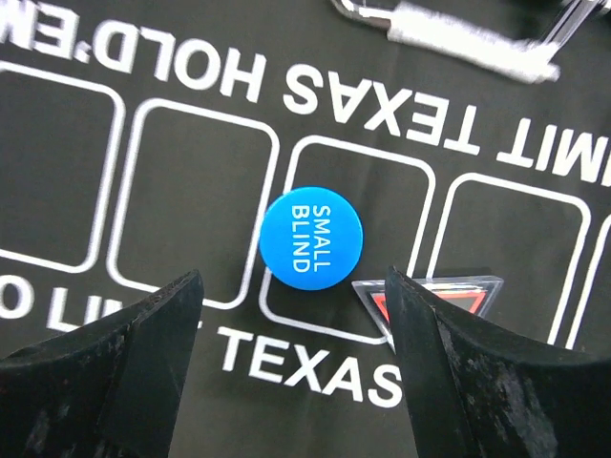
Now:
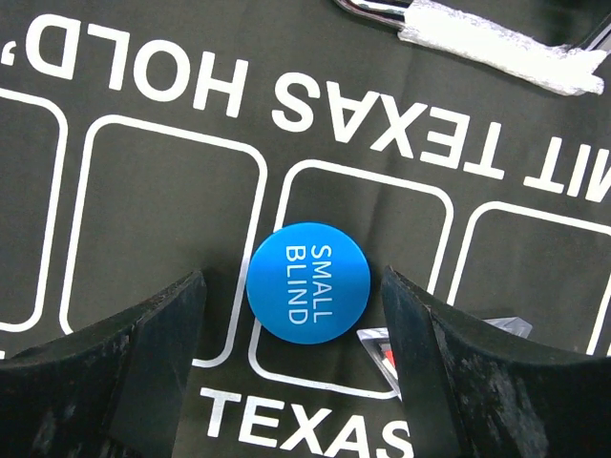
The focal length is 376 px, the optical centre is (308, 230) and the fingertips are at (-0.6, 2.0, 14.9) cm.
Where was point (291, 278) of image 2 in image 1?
[296, 233]
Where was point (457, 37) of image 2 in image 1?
[434, 34]
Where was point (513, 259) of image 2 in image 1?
[489, 223]
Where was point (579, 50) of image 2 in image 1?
[538, 43]
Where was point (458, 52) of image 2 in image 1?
[436, 47]
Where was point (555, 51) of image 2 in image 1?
[517, 44]
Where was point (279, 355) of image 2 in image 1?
[285, 300]
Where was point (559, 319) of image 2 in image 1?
[532, 279]
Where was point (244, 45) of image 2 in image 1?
[262, 43]
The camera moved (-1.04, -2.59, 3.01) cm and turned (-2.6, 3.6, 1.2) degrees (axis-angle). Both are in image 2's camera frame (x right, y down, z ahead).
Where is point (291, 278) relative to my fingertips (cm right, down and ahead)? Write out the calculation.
Match in image 1: (296, 233)
Lens distortion: small
Corrected for the turn = (296, 233) rotated by (2.6, -3.6, -1.2) degrees = (272, 216)
Shift in y = 216 − 278 = -62 px
Pixels from centre = 216 − 230 = -14 px
Depth = (focal length × move down − pixels from centre × move ahead) / shift = (376 × (-2.59) − (-14) × 3.01) / (-62) = (-973.84 − (-42.14)) / (-62) = -931.7 / (-62) = 15.0 cm
Right of the camera = (x − centre x) × depth / focal length = (291 − 308) × 15.0 / 376 = -0.7 cm
Down from the camera = (y − centre y) × depth / focal length = (278 − 230) × 15.0 / 376 = 1.9 cm
From the fingertips = (right, down, depth) − fingertips = (-0.7, 1.9, 15.0) − (-0.6, 2.0, 14.9) = (-0.1, -0.1, 0.1) cm
Is that point where the fingertips would close? yes
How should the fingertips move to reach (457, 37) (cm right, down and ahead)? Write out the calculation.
Match in image 1: (434, 34)
Lens distortion: small
Corrected for the turn = (434, 34) rotated by (2.6, -3.6, -1.2) degrees = (407, 13)
Shift in x = 407 − 457 = -50 px
Pixels from centre = 407 − 308 = 99 px
Depth = (focal length × move right − pixels from centre × move ahead) / shift = (376 × (-1.04) − 99 × 3.01) / (-50) = (-391.04 − 297.99) / (-50) = -689.03 / (-50) = 13.8 cm
Right of the camera ≈ 5.6 cm
Down from the camera ≈ -7.2 cm
From the fingertips = (right, down, depth) − fingertips = (5.6, -7.2, 13.8) − (-0.6, 2.0, 14.9) = (6.2, -9.2, -1.1) cm
Is that point where the fingertips would close? no
